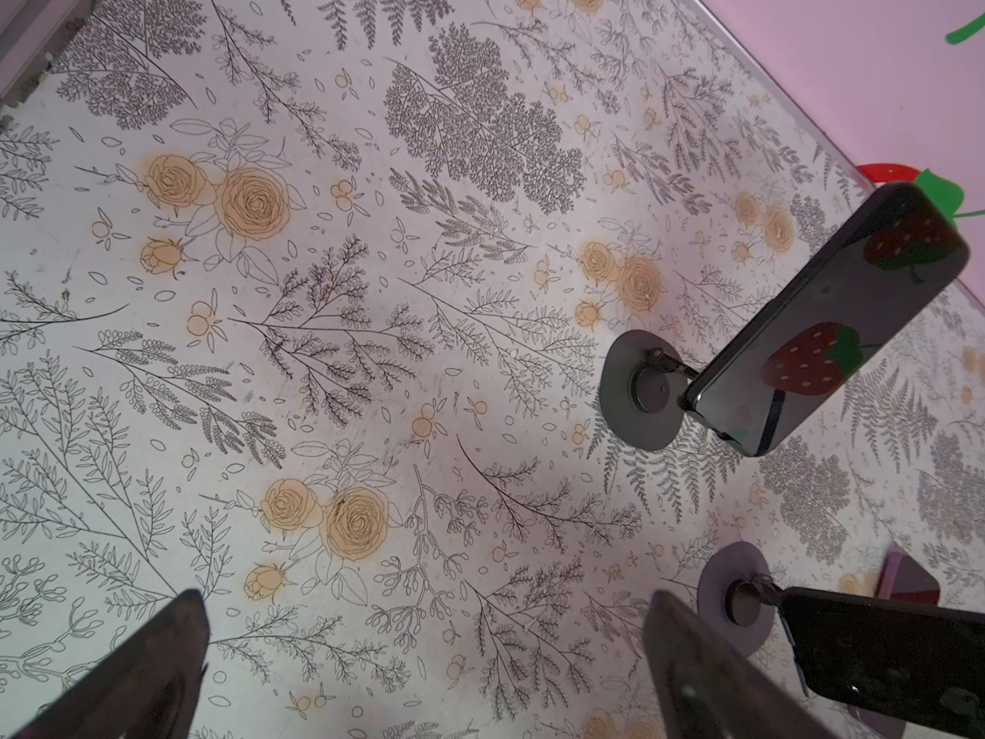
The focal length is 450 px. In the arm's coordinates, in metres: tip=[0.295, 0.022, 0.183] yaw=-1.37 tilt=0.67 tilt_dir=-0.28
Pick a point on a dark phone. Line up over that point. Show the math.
Dark phone: at (954, 651)
Spot straight below the gripper: (329, 484)
Offset right in the picture ≈ 0.316 m
Offset up in the picture ≈ -0.081 m
Picture right, in the arm's axes = (cos(yaw), sin(yaw)) = (cos(-1.37), sin(-1.37)) = (0.199, -0.980)
Picture up, in the arm's axes = (-sin(yaw), cos(yaw)) = (0.980, 0.199)
Move = offset right × picture right + offset up × picture up = 0.316 × (0.199, -0.980) + (-0.081) × (0.980, 0.199) = (-0.016, -0.326) m
Target = tip + move = (0.295, 0.022) + (-0.016, -0.326) = (0.279, -0.304) m
Distance to move = √((-0.016)² + (-0.326)²) = 0.326 m
Already lined up (within 0.02 m)? 0.326 ≥ 0.02, so no
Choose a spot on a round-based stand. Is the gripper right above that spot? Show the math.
Round-based stand: at (640, 393)
Spot straight below the gripper: (329, 484)
Offset right in the picture ≈ 0.219 m
Offset up in the picture ≈ 0.049 m
Picture right, in the arm's axes = (cos(yaw), sin(yaw)) = (cos(-1.37), sin(-1.37)) = (0.199, -0.980)
Picture up, in the arm's axes = (-sin(yaw), cos(yaw)) = (0.980, 0.199)
Move = offset right × picture right + offset up × picture up = 0.219 × (0.199, -0.980) + 0.049 × (0.980, 0.199) = (0.092, -0.205) m
Target = tip + move = (0.295, 0.022) + (0.092, -0.205) = (0.387, -0.183) m
Distance to move = √(0.092² + (-0.205)²) = 0.225 m
Lined up (within 0.02 m)? 0.225 ≥ 0.02, so no
